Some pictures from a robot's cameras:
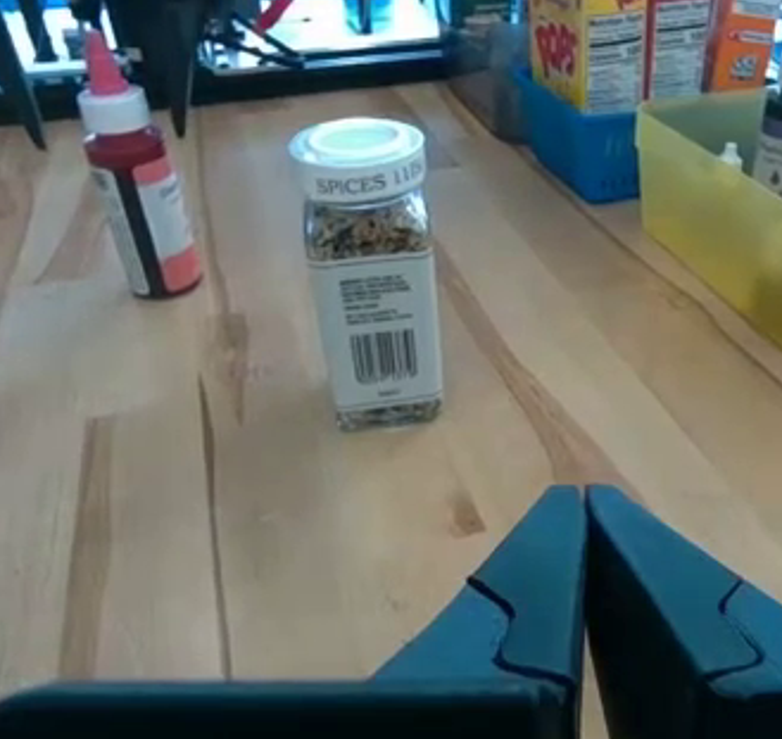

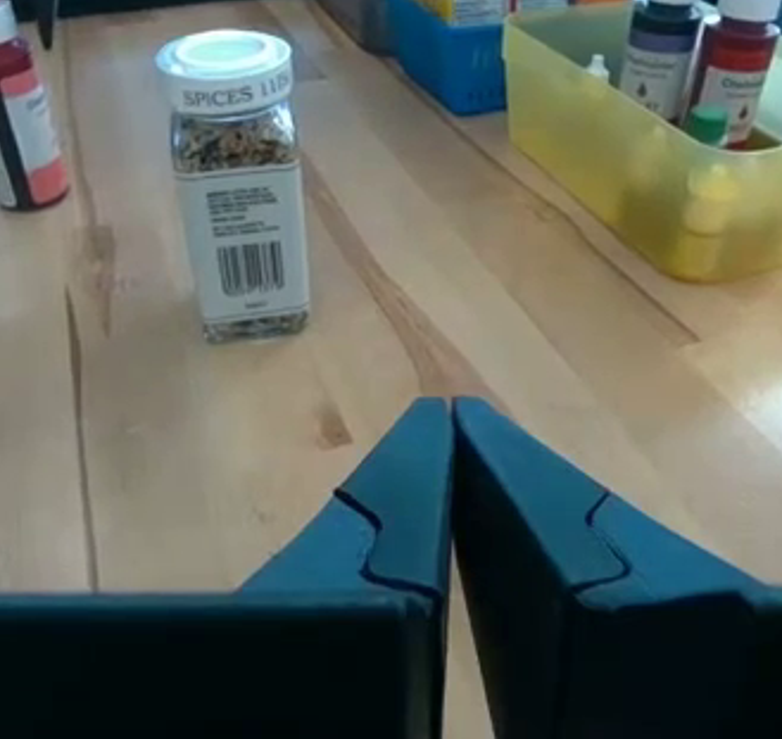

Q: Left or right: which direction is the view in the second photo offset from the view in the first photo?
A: Right.
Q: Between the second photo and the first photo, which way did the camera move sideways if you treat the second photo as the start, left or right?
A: Left.
